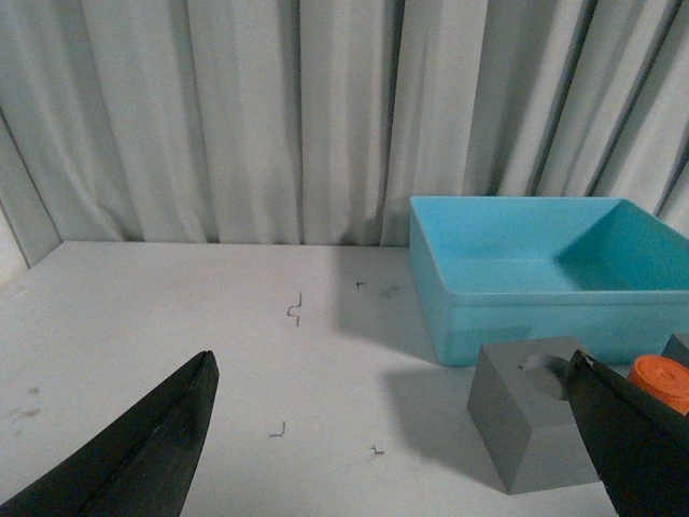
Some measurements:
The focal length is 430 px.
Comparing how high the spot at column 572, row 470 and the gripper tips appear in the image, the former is lower.
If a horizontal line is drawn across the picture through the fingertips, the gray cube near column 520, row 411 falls below it.
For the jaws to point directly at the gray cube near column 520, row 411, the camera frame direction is down.
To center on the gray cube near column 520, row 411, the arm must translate right.
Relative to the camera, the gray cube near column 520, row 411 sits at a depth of 311 millimetres.
